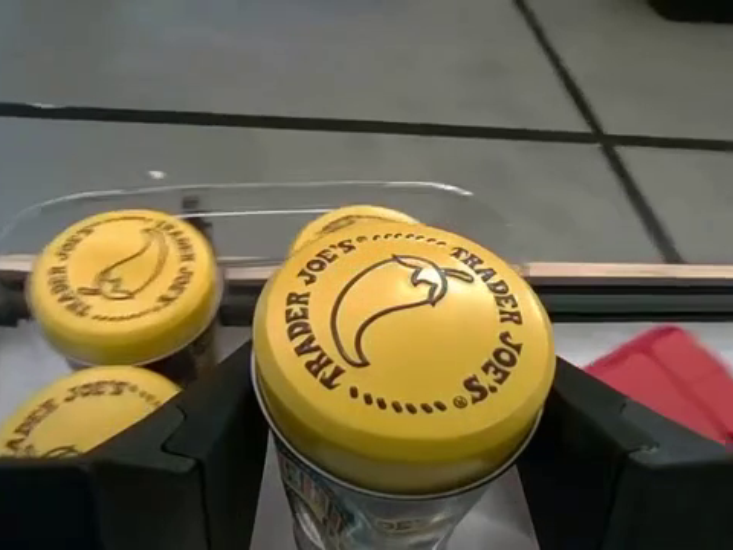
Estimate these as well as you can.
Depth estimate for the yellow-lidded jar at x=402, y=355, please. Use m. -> approx. 0.073 meters
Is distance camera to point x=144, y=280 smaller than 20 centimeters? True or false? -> true
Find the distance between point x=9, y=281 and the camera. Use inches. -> approx. 9.0 inches
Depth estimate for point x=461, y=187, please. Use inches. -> approx. 65.7 inches
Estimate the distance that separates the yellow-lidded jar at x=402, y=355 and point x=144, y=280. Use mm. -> approx. 87 millimeters
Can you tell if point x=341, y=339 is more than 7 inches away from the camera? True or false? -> false
